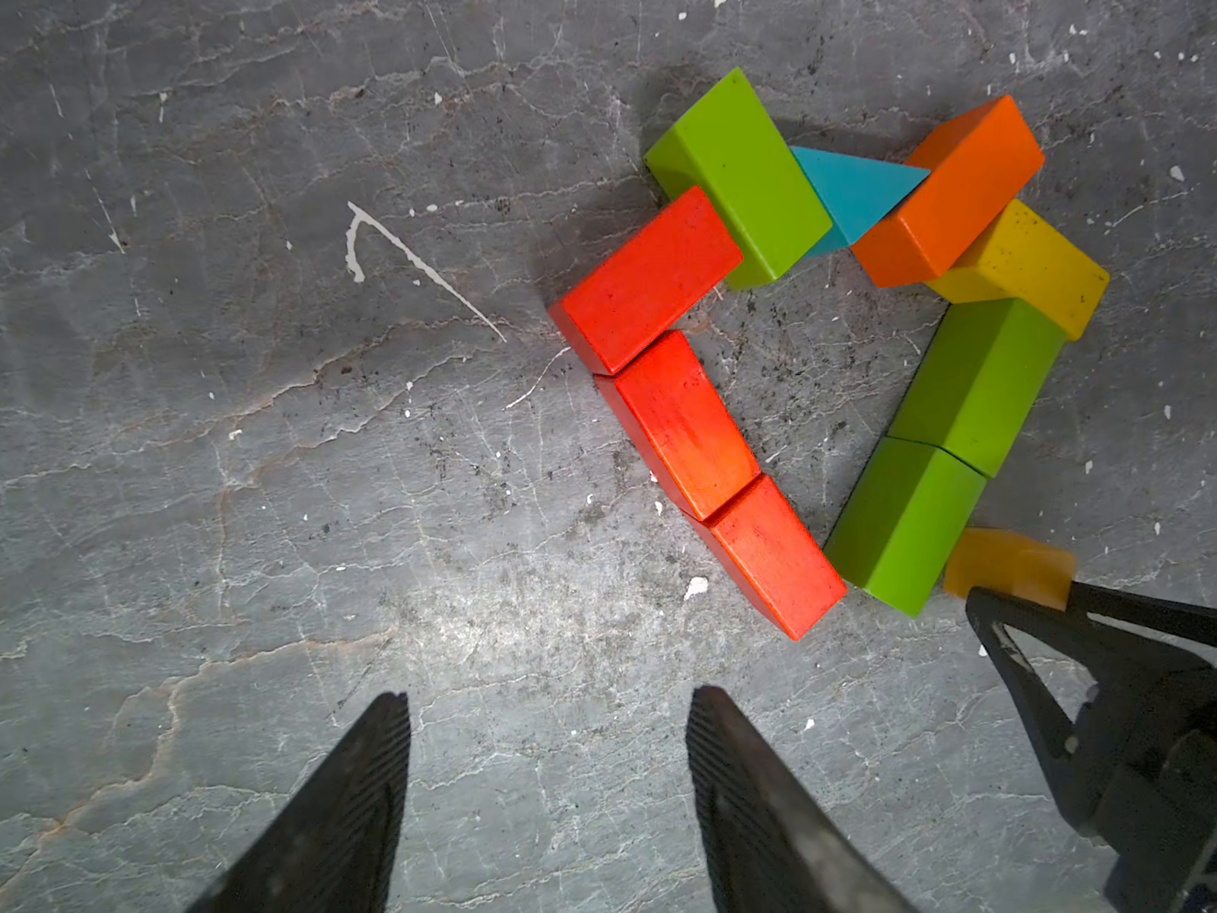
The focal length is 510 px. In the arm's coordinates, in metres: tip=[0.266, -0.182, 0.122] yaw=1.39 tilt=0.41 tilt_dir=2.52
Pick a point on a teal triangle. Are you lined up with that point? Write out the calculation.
Teal triangle: at (847, 195)
Spot straight below the gripper: (499, 548)
Error right in the picture ≈ 0.118 m
Error up in the picture ≈ 0.121 m
Picture right, in the arm's axes = (cos(yaw), sin(yaw)) = (cos(1.39), sin(1.39)) = (0.180, 0.984)
Picture up, in the arm's axes = (-sin(yaw), cos(yaw)) = (-0.984, 0.180)
Move = error right · picture right + error up · picture up = 0.118 · (0.180, 0.984) + 0.121 · (-0.984, 0.180) = (-0.098, 0.138) m
Target = tip + move = (0.266, -0.182) + (-0.098, 0.138) = (0.168, -0.044) m
Distance to move = √((-0.098)² + 0.138²) = 0.169 m
Lined up (within 0.02 m)? 0.169 ≥ 0.02, so no
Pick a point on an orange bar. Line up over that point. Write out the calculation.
Orange bar: at (951, 189)
Spot straight below the gripper: (499, 548)
Error right in the picture ≈ 0.160 m
Error up in the picture ≈ 0.126 m
Picture right, in the arm's axes = (cos(yaw), sin(yaw)) = (cos(1.39), sin(1.39)) = (0.180, 0.984)
Picture up, in the arm's axes = (-sin(yaw), cos(yaw)) = (-0.984, 0.180)
Move = error right · picture right + error up · picture up = 0.160 · (0.180, 0.984) + 0.126 · (-0.984, 0.180) = (-0.095, 0.180) m
Target = tip + move = (0.266, -0.182) + (-0.095, 0.180) = (0.171, -0.002) m
Distance to move = √((-0.095)² + 0.180²) = 0.204 m
Lined up already (within 0.02 m)? 0.204 ≥ 0.02, so no
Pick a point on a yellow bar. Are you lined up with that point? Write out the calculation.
Yellow bar: at (1029, 268)
Spot straight below the gripper: (499, 548)
Error right in the picture ≈ 0.199 m
Error up in the picture ≈ 0.101 m
Picture right, in the arm's axes = (cos(yaw), sin(yaw)) = (cos(1.39), sin(1.39)) = (0.180, 0.984)
Picture up, in the arm's axes = (-sin(yaw), cos(yaw)) = (-0.984, 0.180)
Move = error right · picture right + error up · picture up = 0.199 · (0.180, 0.984) + 0.101 · (-0.984, 0.180) = (-0.064, 0.214) m
Target = tip + move = (0.266, -0.182) + (-0.064, 0.214) = (0.202, 0.032) m
Distance to move = √((-0.064)² + 0.214²) = 0.223 m
Lined up (within 0.02 m)? 0.223 ≥ 0.02, so no
